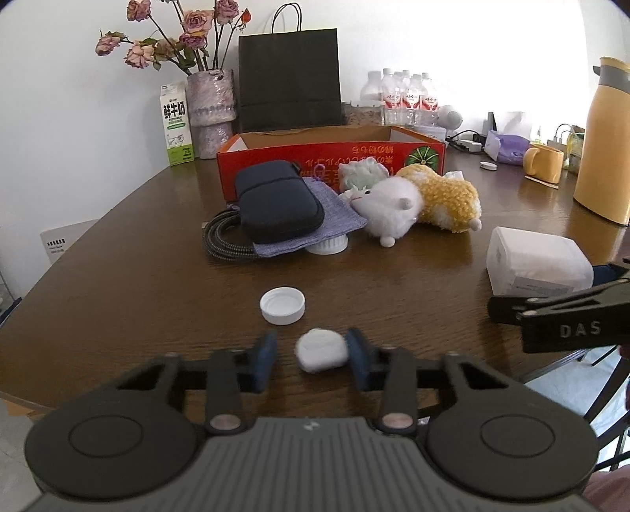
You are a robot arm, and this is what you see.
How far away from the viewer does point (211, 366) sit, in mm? roughly 84 millimeters
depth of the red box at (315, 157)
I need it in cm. roughly 37.1 centimeters
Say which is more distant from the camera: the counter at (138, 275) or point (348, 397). the counter at (138, 275)
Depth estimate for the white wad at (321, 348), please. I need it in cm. roughly 15.4 centimeters
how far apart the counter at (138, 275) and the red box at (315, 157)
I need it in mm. roughly 260 millimeters
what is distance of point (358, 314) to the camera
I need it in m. roughly 0.195 meters
